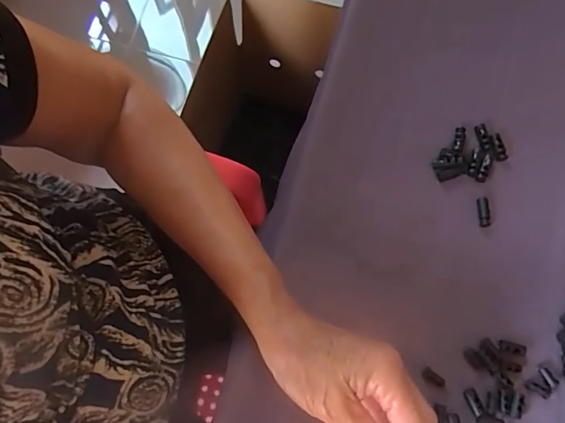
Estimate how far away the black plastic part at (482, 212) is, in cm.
36.2
